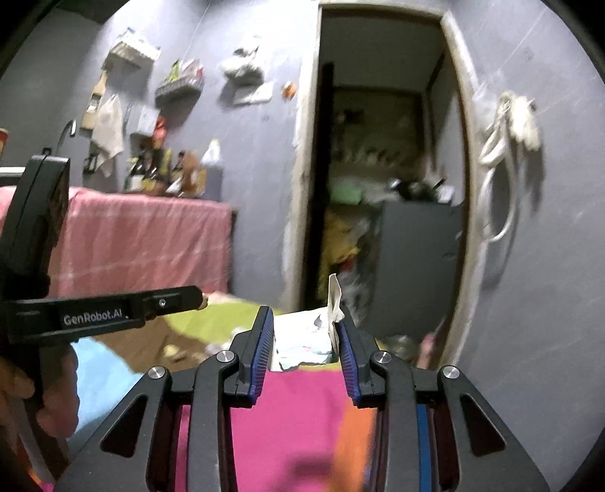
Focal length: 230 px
Query: What distance is the crumpled wrapper located at (302, 336) from the camera at? [cm]
Result: 11.4 centimetres
Query: Give the depth of the pink cloth located at (139, 242) relative to the camera. [cm]
Result: 43.0 centimetres
Query: what depth is the point at (375, 248) at
[cm]
Result: 124.3 centimetres
Query: Where along the depth axis is the open doorway located at (382, 189), counting from the camera? [cm]
Result: 192.0 centimetres
